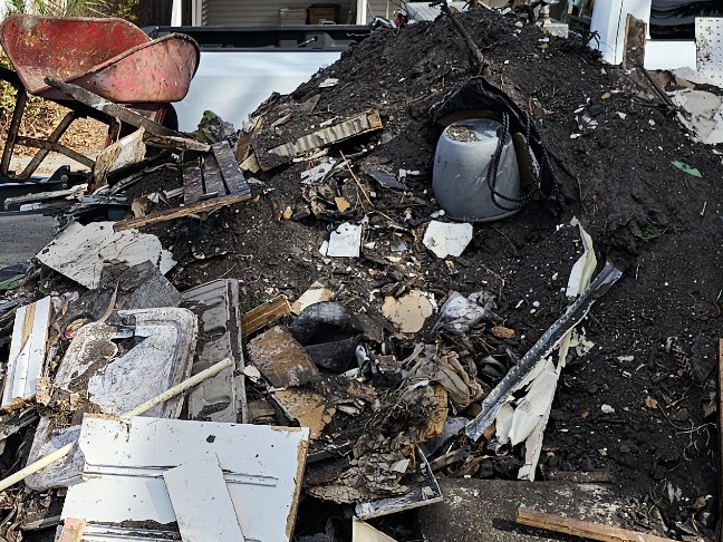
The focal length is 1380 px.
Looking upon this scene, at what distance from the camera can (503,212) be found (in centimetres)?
644

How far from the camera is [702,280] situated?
5.94m

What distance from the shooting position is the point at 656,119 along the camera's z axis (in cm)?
685

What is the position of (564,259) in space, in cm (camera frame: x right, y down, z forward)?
(83, -5, 605)

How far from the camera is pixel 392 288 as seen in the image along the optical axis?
6107 mm

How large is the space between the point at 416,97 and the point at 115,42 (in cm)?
259

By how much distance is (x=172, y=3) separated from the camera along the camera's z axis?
73.4ft

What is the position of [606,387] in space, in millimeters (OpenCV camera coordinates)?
(912, 448, 5474)

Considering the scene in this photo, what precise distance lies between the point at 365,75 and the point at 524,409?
326 centimetres

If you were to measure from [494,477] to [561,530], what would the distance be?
1.26ft

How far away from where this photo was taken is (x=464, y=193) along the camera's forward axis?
645 cm

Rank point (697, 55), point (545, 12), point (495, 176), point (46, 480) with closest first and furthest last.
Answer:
1. point (46, 480)
2. point (495, 176)
3. point (697, 55)
4. point (545, 12)

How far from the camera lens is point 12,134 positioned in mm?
9463

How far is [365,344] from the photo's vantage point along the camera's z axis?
5.72 m

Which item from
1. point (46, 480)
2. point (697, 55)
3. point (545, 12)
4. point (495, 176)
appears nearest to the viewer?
point (46, 480)

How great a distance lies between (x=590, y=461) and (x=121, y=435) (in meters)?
1.72

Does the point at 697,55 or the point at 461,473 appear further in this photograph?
the point at 697,55

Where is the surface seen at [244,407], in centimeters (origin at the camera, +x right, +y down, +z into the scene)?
(-44, 52, 520)

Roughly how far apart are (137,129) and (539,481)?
369 cm

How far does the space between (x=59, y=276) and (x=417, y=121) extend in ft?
6.46

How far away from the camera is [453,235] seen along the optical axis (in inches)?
251

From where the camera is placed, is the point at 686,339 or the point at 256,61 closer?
the point at 686,339

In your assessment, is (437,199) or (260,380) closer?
(260,380)
